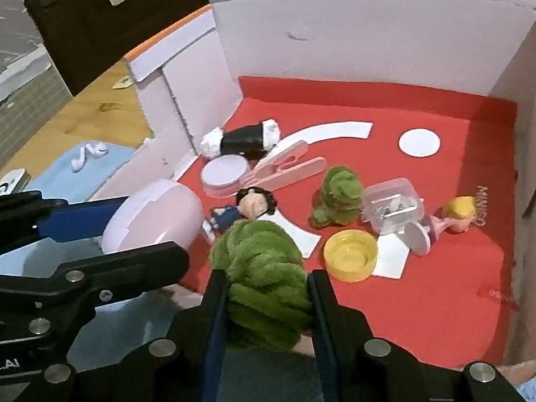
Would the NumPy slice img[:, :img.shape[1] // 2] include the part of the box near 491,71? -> No
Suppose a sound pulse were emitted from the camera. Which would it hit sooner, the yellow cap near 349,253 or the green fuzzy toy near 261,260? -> The green fuzzy toy
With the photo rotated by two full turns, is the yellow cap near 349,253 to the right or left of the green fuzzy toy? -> Right
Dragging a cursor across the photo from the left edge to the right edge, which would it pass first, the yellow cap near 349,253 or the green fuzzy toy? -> The green fuzzy toy
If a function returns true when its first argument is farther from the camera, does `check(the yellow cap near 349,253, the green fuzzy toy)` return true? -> Yes
